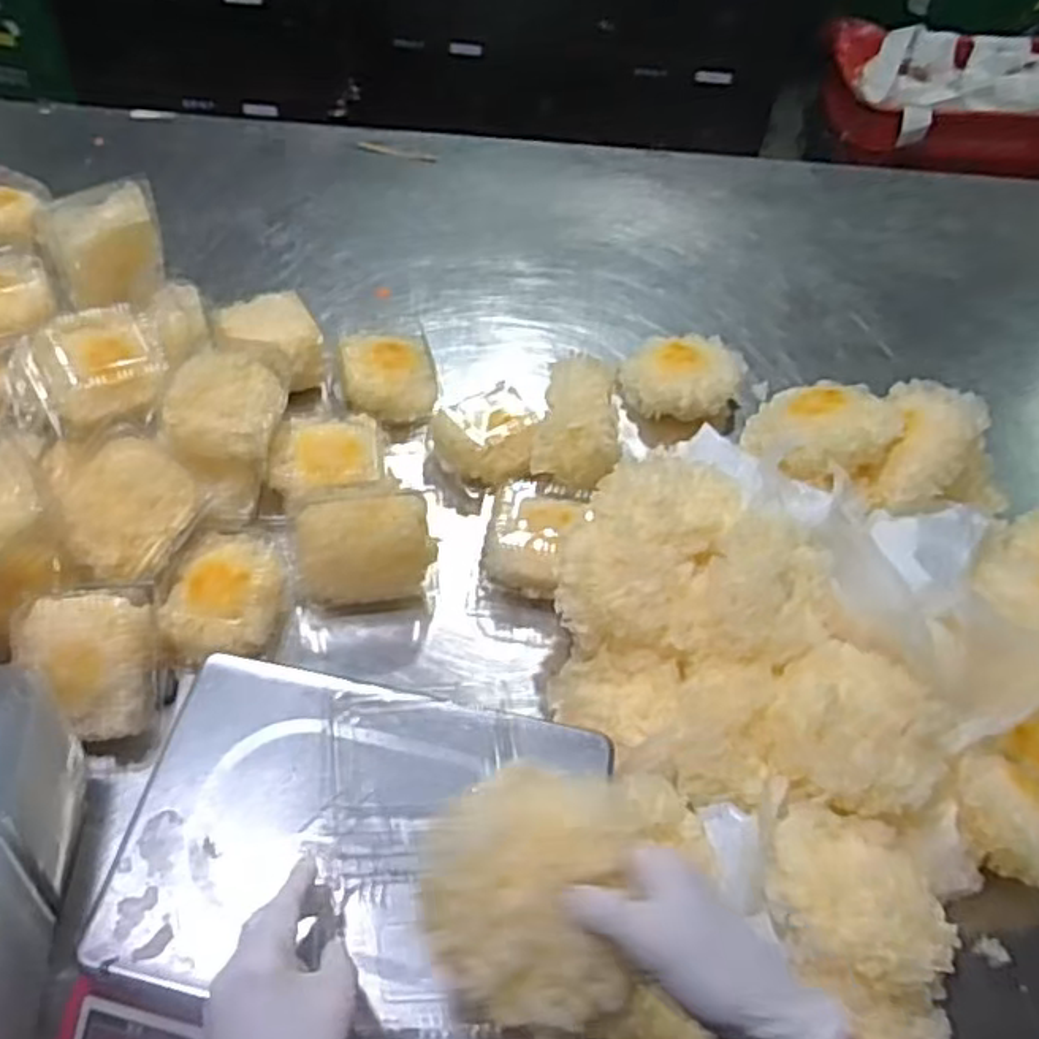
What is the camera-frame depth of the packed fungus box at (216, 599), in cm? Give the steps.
Edges: (238, 531), (238, 656)
Actual span across the line of sight ≈ 11.1 cm
Span in pixels = 656 − 531 = 125 px
Focal length ≈ 910 px
Depth = focal length × actual span ÷ span in pixels = 910 × 11.1 ÷ 125 = 80.8 cm
